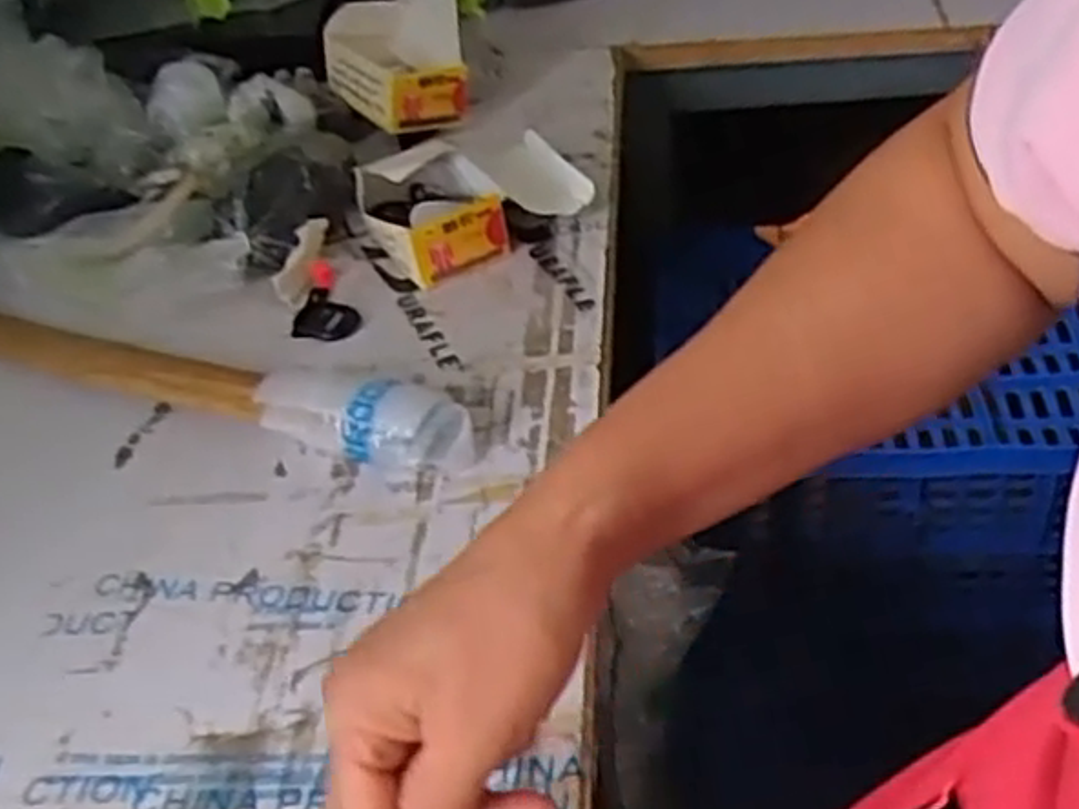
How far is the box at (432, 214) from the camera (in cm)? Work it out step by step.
Edges: (404, 150), (462, 272)
Real span ≈ 8.8 cm
Span in pixels = √((462 - 404)² + (272 - 150)²) = 135 px
Focal length ≈ 1110 px
Distance = focal length × real span / span in pixels = 1110 × 8.8 / 135 = 72.4 cm
